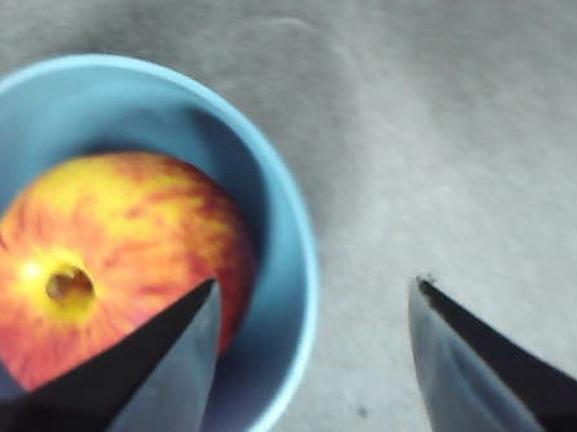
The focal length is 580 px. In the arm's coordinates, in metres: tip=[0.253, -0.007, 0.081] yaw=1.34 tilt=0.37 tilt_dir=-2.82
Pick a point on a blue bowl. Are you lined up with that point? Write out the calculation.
Blue bowl: pixel (285, 262)
Where the gripper would land: (359, 242)
Error right in the picture ≈ -0.018 m
Error up in the picture ≈ -0.001 m
Picture right, in the arm's axes = (cos(yaw), sin(yaw)) = (cos(1.34), sin(1.34)) = (0.229, 0.973)
Picture up, in the arm's axes = (-sin(yaw), cos(yaw)) = (-0.973, 0.229)
Move = error right × picture right + error up × picture up = -0.018 × (0.229, 0.973) + (-0.001) × (-0.973, 0.229) = (-0.003, -0.018) m
Goal = tip + move = (0.253, -0.007) + (-0.003, -0.018) = (0.250, -0.025) m
Distance to move = √((-0.003)² + (-0.018)²) = 0.018 m
Lined up (within 0.02 m)? 0.018 < 0.02, so yes
